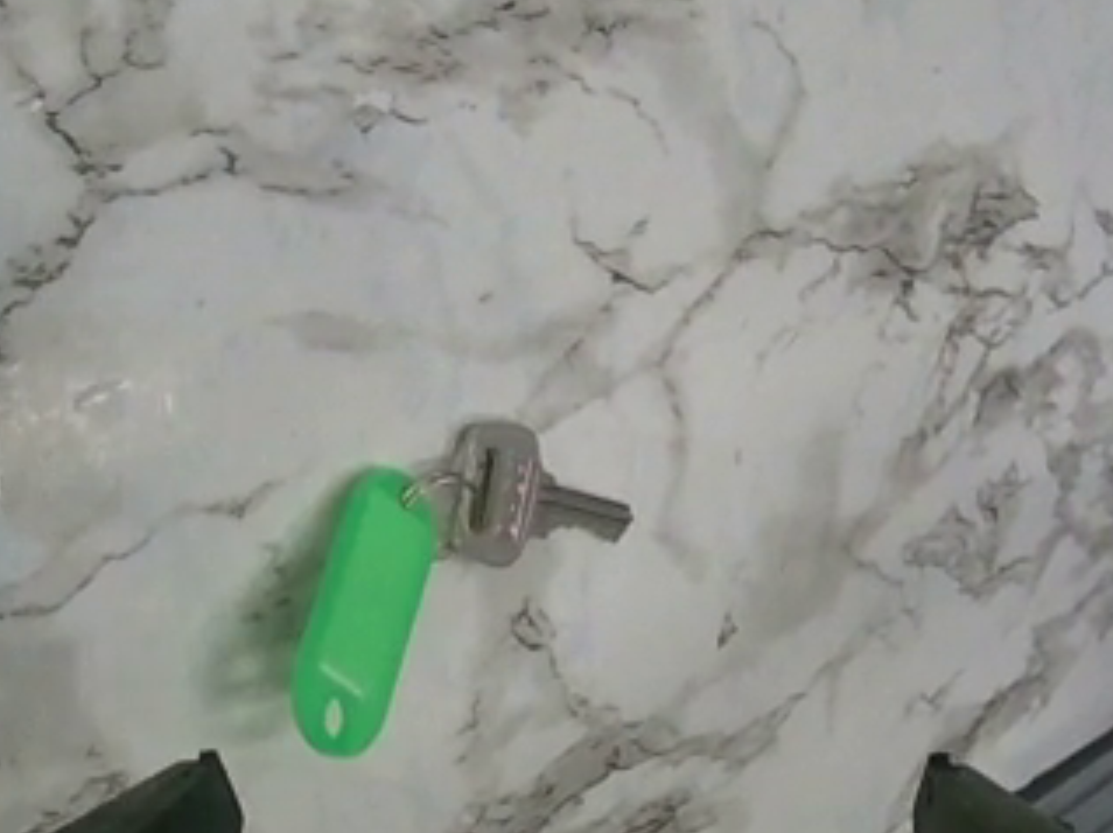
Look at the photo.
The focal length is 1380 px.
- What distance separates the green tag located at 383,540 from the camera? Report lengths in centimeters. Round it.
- 22cm
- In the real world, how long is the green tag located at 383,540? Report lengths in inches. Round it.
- 2in
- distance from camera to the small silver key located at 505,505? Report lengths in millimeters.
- 244mm
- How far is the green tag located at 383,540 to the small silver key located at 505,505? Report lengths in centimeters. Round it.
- 3cm
